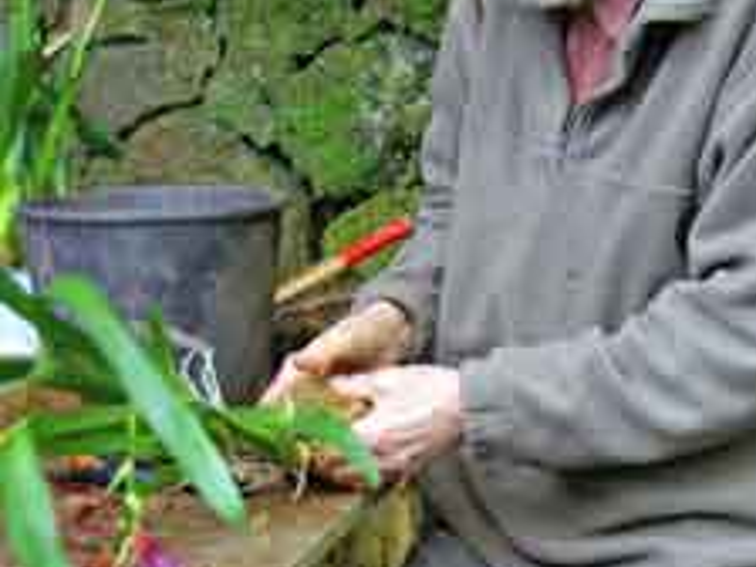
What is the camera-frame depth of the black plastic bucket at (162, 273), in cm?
245.3
